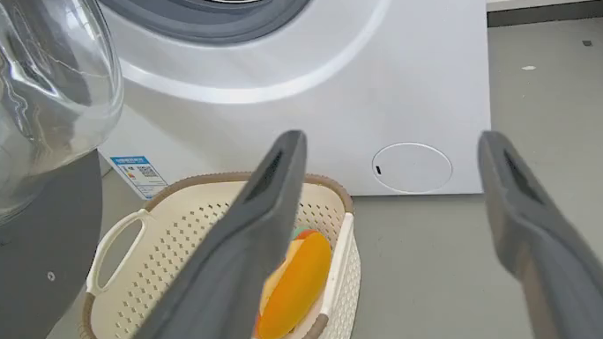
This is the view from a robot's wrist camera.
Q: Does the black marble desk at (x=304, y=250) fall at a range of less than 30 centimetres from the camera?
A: I can't see the black marble desk here.
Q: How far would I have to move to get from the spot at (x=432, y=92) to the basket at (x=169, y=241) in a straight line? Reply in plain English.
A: The basket at (x=169, y=241) lies at a distance from the spot at (x=432, y=92) of about 41.6 centimetres.
